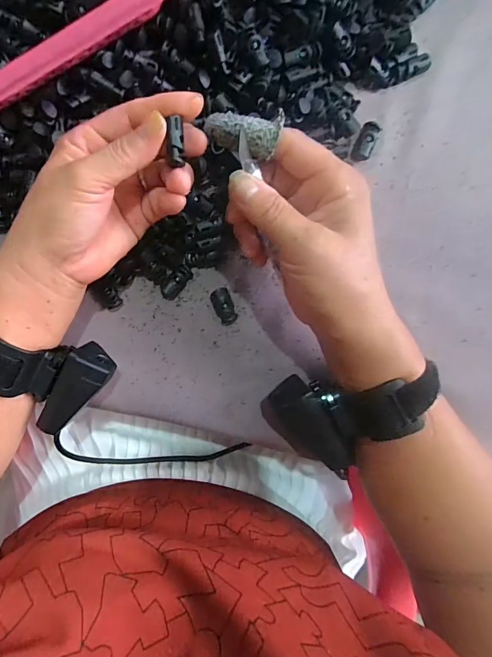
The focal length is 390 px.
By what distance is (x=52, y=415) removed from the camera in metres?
0.26

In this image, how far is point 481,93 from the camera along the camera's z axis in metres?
0.35

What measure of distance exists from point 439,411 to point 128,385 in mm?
212

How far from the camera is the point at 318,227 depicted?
22.8 cm

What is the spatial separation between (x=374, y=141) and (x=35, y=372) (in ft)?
1.01

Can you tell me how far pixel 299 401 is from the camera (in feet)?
0.92

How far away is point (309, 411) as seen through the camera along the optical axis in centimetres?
27.9

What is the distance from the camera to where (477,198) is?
354 millimetres

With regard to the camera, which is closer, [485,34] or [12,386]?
[12,386]

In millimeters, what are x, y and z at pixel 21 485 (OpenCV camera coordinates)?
(-244, 169, 380)

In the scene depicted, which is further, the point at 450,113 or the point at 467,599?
the point at 450,113

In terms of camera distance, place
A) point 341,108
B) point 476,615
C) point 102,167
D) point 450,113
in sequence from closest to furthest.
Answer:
point 102,167 → point 476,615 → point 341,108 → point 450,113

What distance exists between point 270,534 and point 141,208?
25.4cm

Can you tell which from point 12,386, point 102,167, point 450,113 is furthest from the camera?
point 450,113

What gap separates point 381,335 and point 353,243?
0.187ft

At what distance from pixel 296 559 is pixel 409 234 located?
0.25m

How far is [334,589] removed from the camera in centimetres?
22.5

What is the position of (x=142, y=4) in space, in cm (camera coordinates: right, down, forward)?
(-5.9, -17.6, 20.8)

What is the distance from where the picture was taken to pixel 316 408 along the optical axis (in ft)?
0.91

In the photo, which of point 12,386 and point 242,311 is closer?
point 12,386

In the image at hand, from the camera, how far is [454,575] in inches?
11.23

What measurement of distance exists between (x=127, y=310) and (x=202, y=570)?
187mm

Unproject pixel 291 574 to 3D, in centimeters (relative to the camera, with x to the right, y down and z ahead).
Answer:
(2.1, 13.8, 22.6)
